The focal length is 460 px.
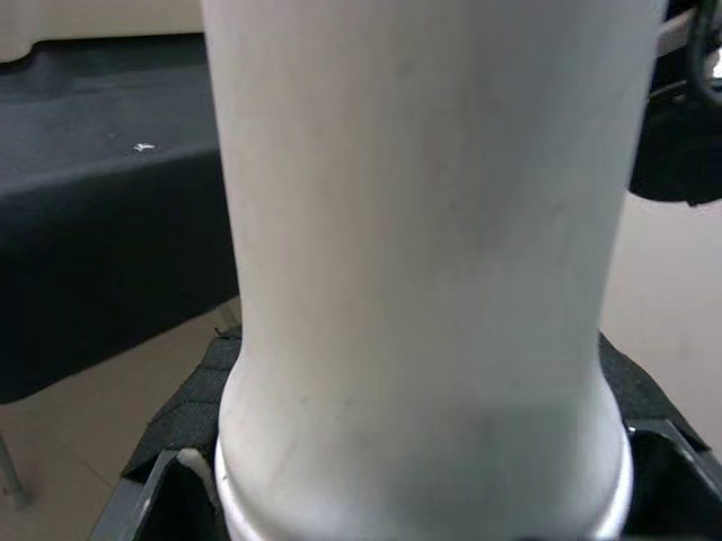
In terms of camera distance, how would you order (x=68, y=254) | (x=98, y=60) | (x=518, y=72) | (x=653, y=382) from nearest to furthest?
1. (x=518, y=72)
2. (x=653, y=382)
3. (x=68, y=254)
4. (x=98, y=60)

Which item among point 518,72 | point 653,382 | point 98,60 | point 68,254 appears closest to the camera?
point 518,72

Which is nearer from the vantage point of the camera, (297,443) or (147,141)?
(297,443)

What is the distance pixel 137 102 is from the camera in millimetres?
238

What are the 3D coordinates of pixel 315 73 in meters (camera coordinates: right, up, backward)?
(-0.005, 0.020, -0.046)

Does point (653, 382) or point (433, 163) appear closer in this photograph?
point (433, 163)

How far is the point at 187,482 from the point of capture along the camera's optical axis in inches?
2.51

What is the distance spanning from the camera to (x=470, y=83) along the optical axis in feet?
0.147

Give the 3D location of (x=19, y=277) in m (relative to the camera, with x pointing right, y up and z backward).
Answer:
(-0.143, -0.003, -0.189)

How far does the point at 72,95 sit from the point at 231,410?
0.758ft

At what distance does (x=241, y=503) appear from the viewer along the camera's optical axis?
0.195ft

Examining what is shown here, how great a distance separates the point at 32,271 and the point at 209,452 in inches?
6.91

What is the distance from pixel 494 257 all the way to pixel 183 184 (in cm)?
20.9

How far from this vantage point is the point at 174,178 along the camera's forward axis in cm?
22.2

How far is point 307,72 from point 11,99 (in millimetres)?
231

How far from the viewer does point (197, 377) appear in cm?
7.5

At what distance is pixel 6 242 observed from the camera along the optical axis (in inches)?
7.06

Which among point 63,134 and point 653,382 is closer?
point 653,382

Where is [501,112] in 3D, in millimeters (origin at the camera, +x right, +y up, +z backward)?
(14, 16, -46)

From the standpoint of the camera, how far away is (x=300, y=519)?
56mm

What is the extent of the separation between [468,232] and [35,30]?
288 mm

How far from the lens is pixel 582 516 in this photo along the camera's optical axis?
0.057 m

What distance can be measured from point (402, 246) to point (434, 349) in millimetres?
13
